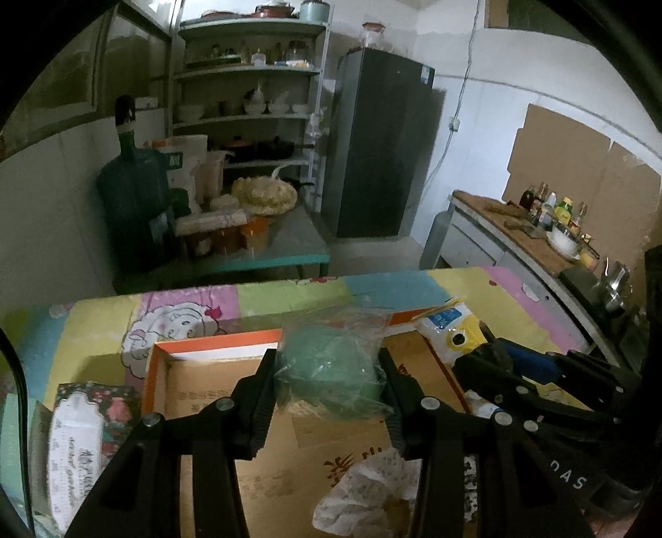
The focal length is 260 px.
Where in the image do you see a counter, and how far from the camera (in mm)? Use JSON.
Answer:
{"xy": [517, 232], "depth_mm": 752}

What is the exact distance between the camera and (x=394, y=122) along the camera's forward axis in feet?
4.696

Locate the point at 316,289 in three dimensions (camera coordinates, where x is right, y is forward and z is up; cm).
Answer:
(-1.5, 29.6, -0.1)

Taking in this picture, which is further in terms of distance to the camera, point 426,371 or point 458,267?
point 458,267

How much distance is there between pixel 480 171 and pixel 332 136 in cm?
110.3

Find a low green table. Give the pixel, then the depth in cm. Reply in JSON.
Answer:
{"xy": [265, 257], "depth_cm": 83.8}

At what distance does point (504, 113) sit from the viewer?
3.190ft

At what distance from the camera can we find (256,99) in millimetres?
1255

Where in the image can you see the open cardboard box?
(215, 393)

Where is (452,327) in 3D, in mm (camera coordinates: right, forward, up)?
(81, 152, -25)

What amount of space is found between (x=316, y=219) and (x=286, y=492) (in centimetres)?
212.4

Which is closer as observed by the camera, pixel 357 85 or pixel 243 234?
pixel 243 234

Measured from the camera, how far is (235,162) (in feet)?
4.892

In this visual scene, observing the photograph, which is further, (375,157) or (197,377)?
(375,157)

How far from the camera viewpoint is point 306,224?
1.028m

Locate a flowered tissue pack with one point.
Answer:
(82, 435)

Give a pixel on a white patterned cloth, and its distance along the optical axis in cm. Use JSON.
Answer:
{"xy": [364, 488], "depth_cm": 11.7}

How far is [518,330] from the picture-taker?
274mm

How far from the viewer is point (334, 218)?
1918 mm

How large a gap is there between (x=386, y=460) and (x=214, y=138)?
200.7 cm

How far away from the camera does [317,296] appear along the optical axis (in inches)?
11.33

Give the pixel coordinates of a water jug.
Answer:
(132,199)

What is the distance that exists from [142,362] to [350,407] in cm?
20.9
